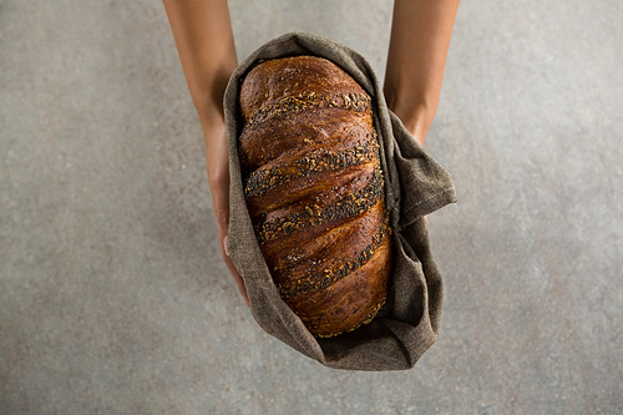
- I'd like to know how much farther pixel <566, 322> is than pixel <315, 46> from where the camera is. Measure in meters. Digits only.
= 0.229
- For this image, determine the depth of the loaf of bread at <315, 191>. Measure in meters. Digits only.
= 0.533
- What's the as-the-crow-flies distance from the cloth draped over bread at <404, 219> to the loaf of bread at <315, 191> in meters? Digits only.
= 0.111
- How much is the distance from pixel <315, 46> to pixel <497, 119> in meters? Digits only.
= 0.388
